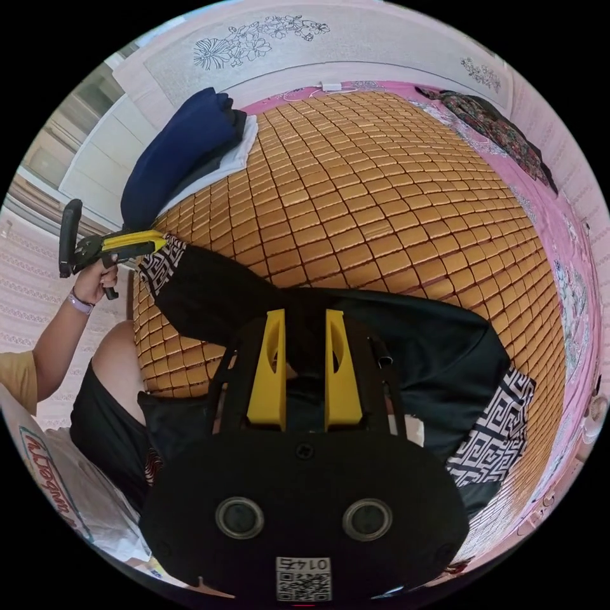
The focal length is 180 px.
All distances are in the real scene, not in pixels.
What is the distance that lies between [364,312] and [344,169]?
8.58 inches

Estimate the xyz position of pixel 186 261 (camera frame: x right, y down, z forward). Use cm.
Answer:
(-17.5, -7.2, 22.2)

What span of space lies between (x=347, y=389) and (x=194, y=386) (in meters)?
0.215

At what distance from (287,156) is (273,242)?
18.5 centimetres

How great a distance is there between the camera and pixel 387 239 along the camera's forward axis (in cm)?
18.4

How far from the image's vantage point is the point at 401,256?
0.177 m

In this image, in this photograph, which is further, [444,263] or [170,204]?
[170,204]

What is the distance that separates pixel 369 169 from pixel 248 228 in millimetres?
198

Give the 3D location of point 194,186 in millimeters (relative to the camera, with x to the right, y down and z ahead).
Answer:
(-209, -231, 246)

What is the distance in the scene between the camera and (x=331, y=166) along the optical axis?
0.219 m

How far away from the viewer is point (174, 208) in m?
0.272

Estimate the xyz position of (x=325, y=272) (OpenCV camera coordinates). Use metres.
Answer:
(0.021, -0.041, 0.188)

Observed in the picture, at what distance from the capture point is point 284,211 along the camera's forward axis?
21.7cm

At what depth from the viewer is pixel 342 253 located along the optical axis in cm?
19.0

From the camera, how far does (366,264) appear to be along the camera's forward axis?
183mm

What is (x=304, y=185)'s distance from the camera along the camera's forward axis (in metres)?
0.220

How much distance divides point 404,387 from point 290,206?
0.829ft

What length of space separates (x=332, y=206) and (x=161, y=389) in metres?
0.359

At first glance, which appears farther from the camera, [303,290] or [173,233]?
[173,233]

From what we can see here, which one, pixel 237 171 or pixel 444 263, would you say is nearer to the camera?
pixel 444 263

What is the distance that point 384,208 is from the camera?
19.1 centimetres
